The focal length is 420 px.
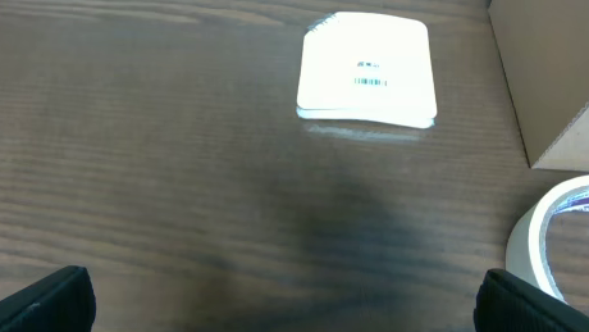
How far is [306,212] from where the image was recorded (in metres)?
0.214

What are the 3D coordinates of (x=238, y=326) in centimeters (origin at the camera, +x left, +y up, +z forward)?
(2.5, -7.1, 18.6)

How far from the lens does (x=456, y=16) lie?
11.49 inches

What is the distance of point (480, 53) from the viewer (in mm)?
273

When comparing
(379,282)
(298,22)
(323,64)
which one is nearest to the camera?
(379,282)

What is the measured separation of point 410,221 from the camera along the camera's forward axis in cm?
21.2

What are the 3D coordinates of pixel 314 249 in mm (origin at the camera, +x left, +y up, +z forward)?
(-9, -40, 204)

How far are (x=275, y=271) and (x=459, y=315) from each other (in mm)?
84

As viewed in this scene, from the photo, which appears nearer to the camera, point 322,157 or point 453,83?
point 322,157

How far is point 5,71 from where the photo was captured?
266 mm

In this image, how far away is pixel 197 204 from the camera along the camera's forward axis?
21.7cm

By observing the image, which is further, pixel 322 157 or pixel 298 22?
pixel 298 22

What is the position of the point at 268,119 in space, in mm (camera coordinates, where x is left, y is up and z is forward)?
(16, 27, 245)

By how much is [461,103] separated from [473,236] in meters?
0.085

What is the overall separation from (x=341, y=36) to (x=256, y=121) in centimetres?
7.6

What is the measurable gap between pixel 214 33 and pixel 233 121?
79 mm

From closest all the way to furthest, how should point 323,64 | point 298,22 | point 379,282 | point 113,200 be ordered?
1. point 379,282
2. point 113,200
3. point 323,64
4. point 298,22

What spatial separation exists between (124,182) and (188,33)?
0.392 feet

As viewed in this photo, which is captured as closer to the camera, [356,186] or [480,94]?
[356,186]

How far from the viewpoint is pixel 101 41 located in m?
0.281

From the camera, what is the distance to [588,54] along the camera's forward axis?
181mm

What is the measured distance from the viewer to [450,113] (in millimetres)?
247

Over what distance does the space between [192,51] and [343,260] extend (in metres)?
0.169
